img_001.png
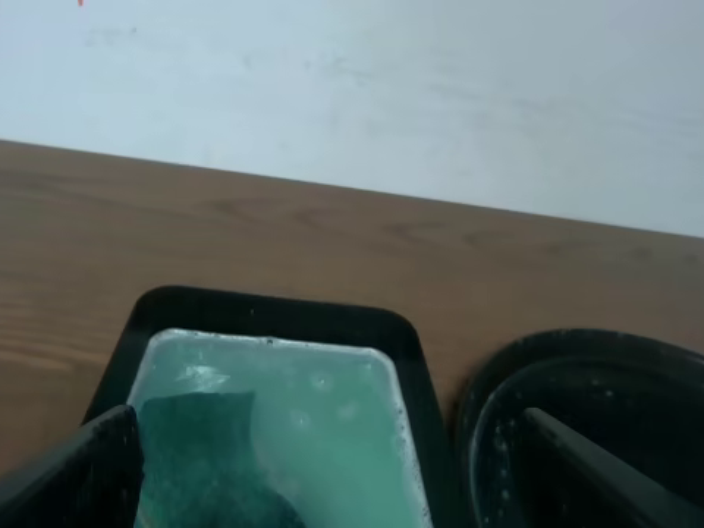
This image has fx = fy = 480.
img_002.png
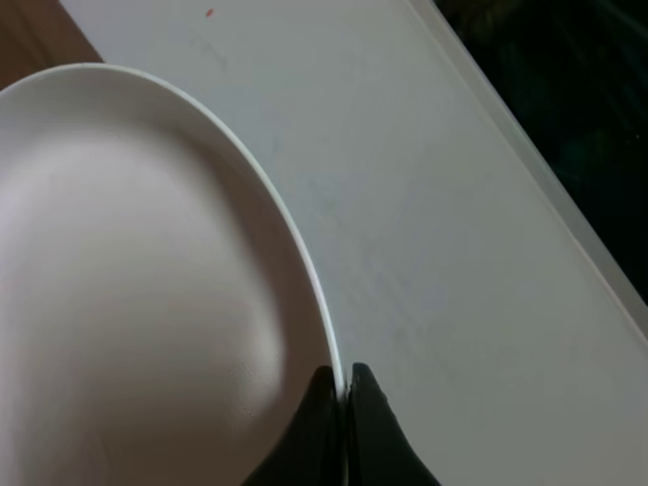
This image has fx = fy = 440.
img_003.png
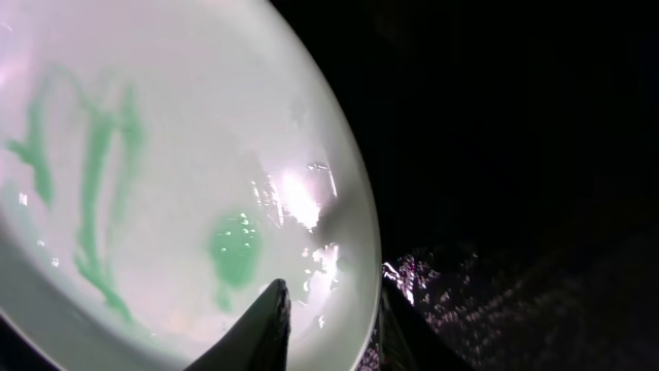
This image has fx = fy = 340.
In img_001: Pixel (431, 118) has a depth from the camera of 58.3cm.
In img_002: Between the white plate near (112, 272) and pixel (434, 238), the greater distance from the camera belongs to pixel (434, 238).
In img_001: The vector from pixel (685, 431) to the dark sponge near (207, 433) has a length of 34.2cm.
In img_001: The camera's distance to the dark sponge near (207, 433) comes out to 23.8cm.
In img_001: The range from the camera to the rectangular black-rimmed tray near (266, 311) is 33.0cm.
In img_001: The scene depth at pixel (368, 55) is 53.6cm.
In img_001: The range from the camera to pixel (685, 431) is 35.9cm.
